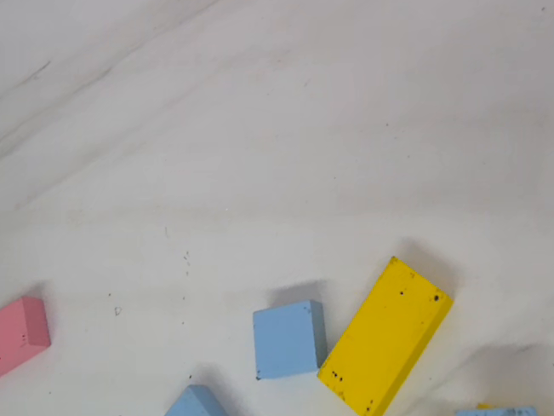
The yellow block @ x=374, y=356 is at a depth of 10 inches.
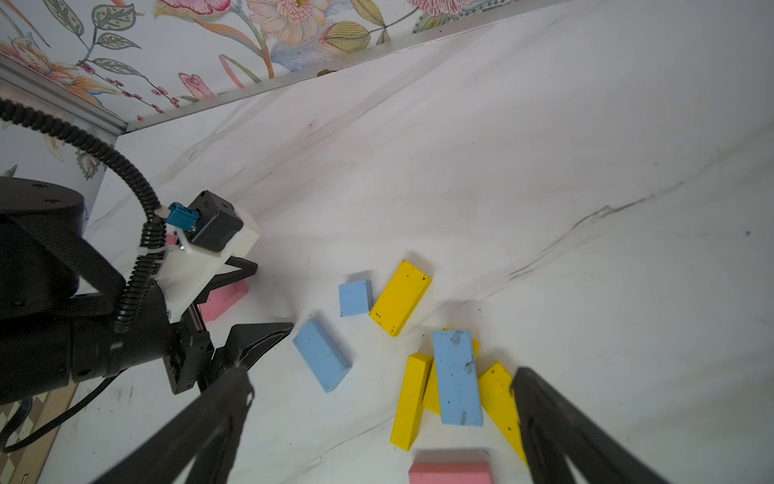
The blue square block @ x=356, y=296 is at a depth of 10 inches.
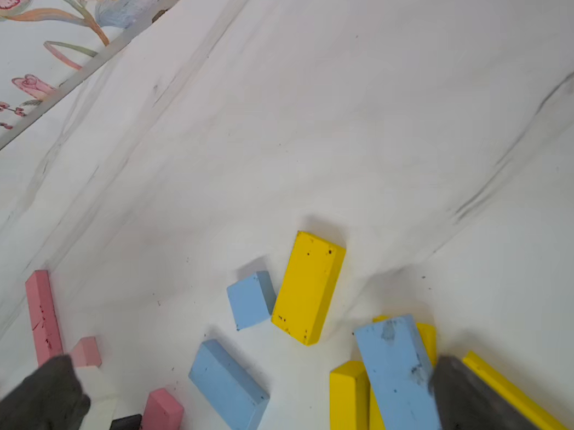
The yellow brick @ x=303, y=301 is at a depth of 9 inches.
